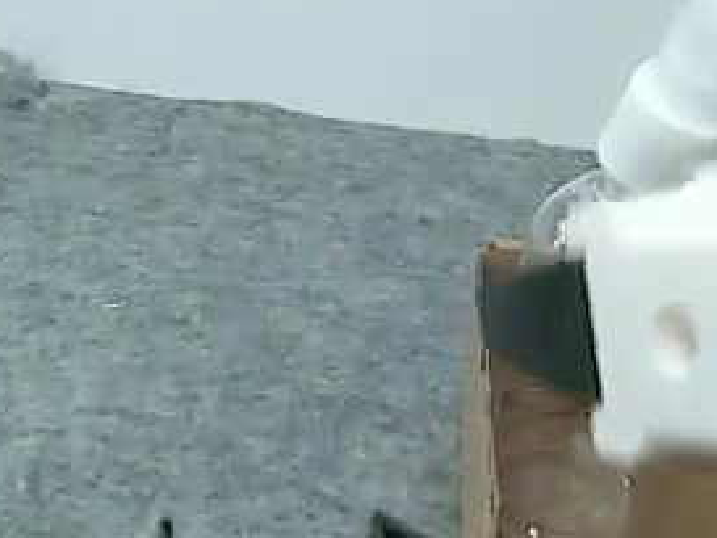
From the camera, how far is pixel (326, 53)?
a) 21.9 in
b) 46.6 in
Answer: a
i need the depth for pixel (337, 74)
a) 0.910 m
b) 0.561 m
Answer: b
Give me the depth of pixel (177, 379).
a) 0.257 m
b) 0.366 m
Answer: b
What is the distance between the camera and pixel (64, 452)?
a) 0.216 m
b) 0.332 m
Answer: b
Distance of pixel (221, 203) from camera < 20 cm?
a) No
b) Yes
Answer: a
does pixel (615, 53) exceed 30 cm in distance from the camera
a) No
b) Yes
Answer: b
